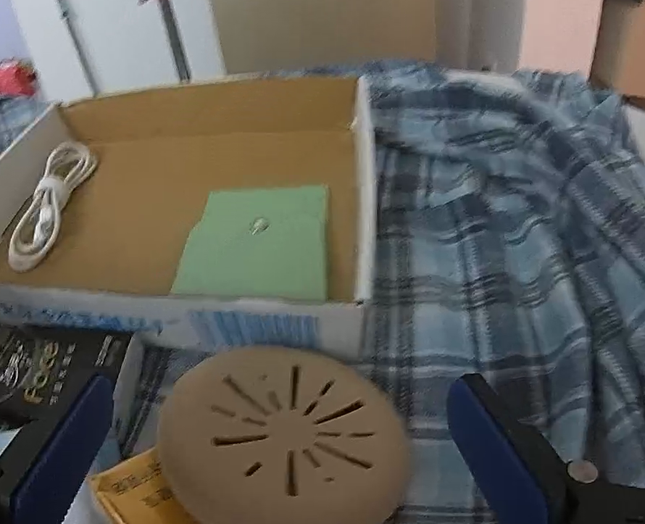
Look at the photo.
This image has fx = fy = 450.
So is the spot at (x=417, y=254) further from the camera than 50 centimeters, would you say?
no

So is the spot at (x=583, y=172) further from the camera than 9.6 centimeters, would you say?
yes

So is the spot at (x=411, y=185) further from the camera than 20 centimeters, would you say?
yes

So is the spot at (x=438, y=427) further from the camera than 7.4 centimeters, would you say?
yes

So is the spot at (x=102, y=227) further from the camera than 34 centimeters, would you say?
no

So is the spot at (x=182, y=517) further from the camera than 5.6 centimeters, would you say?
yes

